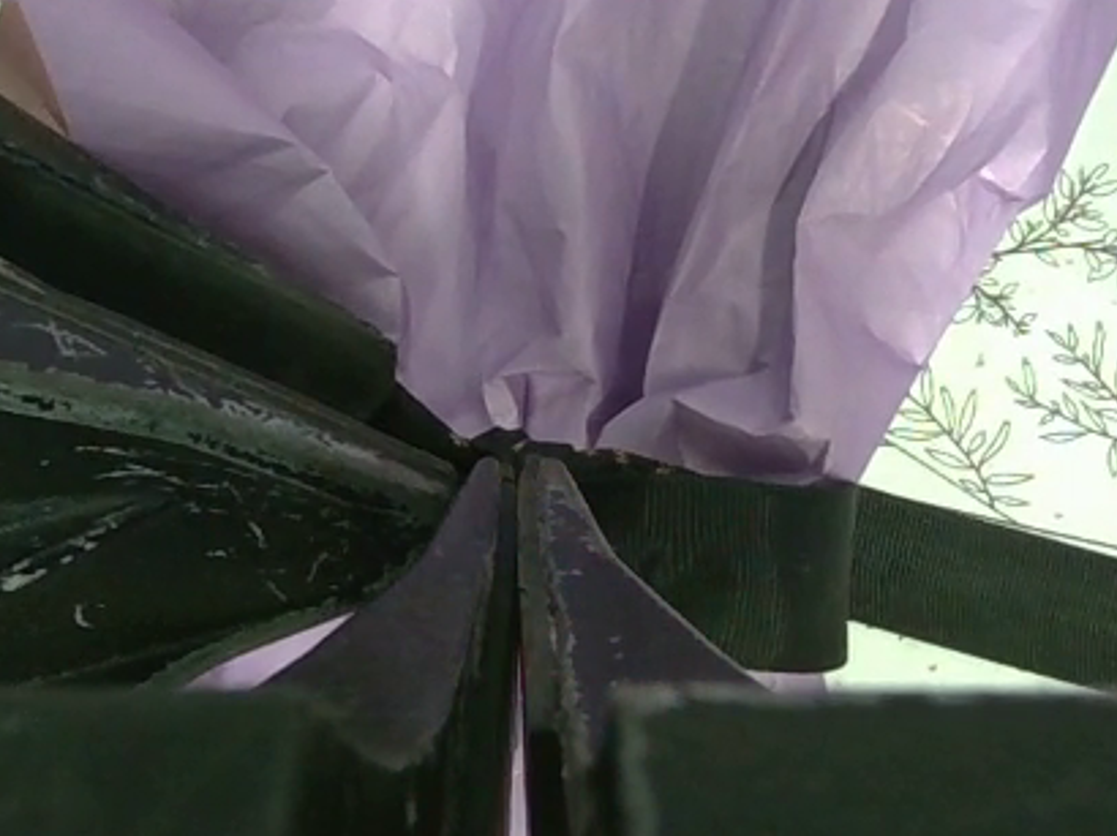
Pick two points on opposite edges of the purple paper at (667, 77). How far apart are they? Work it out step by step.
Real span ≈ 15.7 cm
Edge pixels: (53, 77), (1096, 77)
Apparent span = 1096 − 53 = 1043 px
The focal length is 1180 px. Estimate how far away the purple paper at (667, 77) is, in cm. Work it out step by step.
Distance from the camera = focal length × real span ÷ apparent span = 1180 × 15.7 ÷ 1043 = 17.8 cm
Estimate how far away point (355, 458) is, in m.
0.121
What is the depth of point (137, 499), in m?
0.112
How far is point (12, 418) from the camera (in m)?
0.101
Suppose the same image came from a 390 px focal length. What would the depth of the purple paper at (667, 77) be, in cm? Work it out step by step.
Distance from the camera = focal length × real span ÷ apparent span = 390 × 15.7 ÷ 1043 = 5.9 cm
